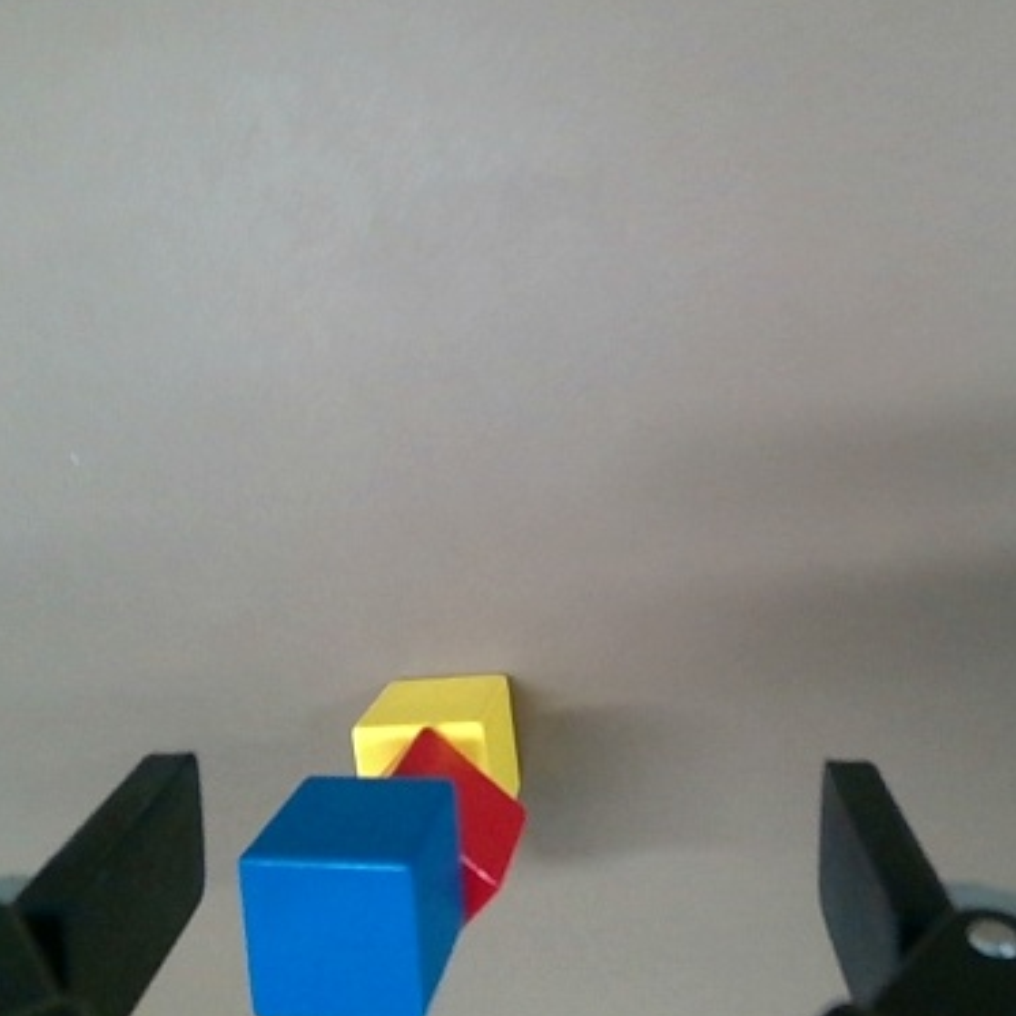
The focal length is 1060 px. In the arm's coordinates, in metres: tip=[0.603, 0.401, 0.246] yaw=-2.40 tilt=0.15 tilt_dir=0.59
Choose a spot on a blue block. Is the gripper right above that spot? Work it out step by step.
Blue block: at (352, 900)
Going straight down, the gripper lands at: (651, 497)
Error right in the picture ≈ -0.073 m
Error up in the picture ≈ -0.088 m
Picture right, in the arm's axes = (cos(yaw), sin(yaw)) = (cos(-2.40), sin(-2.40)) = (-0.737, -0.675)
Picture up, in the arm's axes = (-sin(yaw), cos(yaw)) = (0.675, -0.737)
Move = error right * picture right + error up * picture up = -0.073 * (-0.737, -0.675) + (-0.088) * (0.675, -0.737) = (-0.006, 0.114) m
Target = tip + move = (0.603, 0.401) + (-0.006, 0.114) = (0.597, 0.515) m
Distance to move = sqrt((-0.006)^2 + 0.114^2) = 0.114 m
Lined up (within 0.02 m)? 0.114 >= 0.02, so no
